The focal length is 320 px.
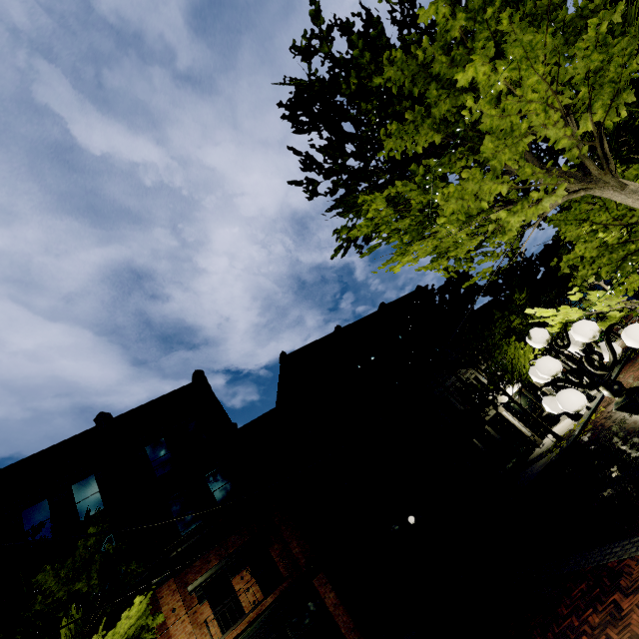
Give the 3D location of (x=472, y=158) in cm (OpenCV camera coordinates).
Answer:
(229, -241, 478)

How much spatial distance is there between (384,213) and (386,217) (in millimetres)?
80

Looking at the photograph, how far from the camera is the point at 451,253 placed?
21.0ft

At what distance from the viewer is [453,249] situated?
21.6 feet

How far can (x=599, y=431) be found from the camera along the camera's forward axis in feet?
45.6

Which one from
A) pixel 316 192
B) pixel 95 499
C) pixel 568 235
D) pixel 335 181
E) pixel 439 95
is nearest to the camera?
pixel 439 95

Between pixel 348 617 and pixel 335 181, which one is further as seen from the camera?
pixel 348 617

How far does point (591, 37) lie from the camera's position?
3559mm

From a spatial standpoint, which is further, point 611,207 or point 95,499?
point 95,499

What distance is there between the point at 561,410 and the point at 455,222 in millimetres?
2804

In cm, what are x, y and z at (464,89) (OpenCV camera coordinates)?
(198, -313, 435)

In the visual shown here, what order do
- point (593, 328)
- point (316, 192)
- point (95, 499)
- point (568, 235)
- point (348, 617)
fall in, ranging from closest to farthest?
point (593, 328)
point (568, 235)
point (316, 192)
point (348, 617)
point (95, 499)

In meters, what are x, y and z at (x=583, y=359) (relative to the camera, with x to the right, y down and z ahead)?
(2.97, 0.45, 3.59)

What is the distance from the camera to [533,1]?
4.43 m

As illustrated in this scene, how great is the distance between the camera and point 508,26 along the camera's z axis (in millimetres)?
3584

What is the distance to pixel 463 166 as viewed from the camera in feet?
13.5

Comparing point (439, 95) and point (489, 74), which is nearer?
point (489, 74)

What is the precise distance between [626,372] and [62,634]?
26.7m

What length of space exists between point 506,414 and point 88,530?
22.9m

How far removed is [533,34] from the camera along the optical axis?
359cm

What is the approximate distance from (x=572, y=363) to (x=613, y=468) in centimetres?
996

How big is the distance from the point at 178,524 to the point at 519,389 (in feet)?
62.3

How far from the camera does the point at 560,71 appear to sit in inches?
145
